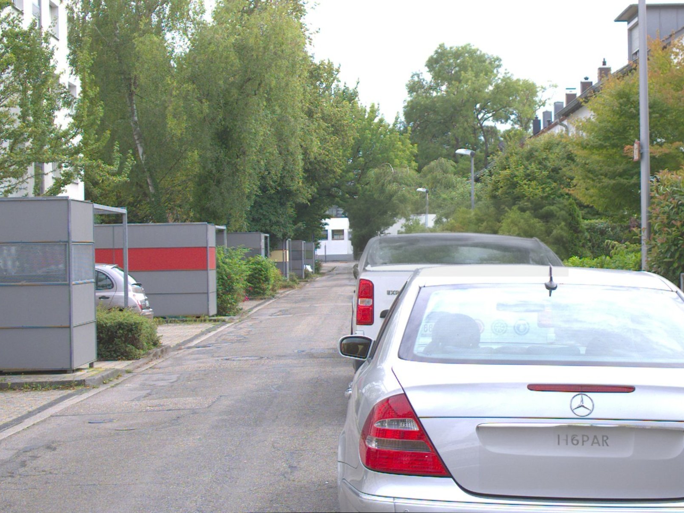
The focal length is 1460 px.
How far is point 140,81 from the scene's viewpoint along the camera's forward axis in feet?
166

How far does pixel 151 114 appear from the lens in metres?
50.8

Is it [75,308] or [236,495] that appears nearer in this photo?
[236,495]

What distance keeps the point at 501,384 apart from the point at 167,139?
150ft

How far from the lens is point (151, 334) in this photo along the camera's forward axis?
73.4ft

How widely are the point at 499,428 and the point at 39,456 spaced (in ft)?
23.7

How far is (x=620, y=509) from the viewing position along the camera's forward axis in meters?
5.17

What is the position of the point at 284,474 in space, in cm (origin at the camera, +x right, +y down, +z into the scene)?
(-40, 149, 1009)

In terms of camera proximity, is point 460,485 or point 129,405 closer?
point 460,485

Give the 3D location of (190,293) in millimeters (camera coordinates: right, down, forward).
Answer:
(-3618, 891, 35019)

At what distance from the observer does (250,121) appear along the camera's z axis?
49.3 metres

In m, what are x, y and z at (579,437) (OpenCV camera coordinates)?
(0.85, 0.64, 5.20)

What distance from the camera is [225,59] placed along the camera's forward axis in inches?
1879

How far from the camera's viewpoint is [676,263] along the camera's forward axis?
14802 millimetres

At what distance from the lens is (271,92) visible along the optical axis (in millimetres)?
50068

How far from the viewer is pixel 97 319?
778 inches

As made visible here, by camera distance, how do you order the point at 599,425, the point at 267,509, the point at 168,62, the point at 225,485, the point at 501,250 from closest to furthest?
the point at 599,425
the point at 267,509
the point at 225,485
the point at 501,250
the point at 168,62

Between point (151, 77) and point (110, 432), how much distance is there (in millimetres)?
38490

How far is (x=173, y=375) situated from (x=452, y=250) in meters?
7.31

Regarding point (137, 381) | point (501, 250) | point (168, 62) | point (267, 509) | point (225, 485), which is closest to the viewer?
point (267, 509)

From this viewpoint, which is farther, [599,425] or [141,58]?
[141,58]

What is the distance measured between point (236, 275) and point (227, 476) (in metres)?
27.9

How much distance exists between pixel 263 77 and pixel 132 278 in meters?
21.2
